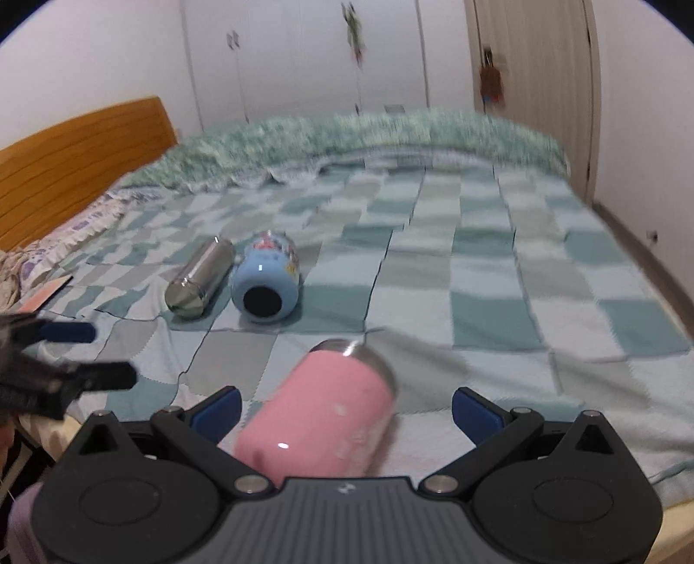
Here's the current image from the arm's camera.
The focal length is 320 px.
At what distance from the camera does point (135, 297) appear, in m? The camera is 0.463 metres from point (135, 297).
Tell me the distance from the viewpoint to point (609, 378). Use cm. Depth: 23.3 centimetres.
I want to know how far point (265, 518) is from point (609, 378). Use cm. It comes to 32.4 centimetres.
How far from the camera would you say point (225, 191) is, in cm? Estimated at 92.1 centimetres.
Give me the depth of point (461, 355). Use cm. Estimated at 29.4 centimetres.
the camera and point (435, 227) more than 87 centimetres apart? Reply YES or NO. NO
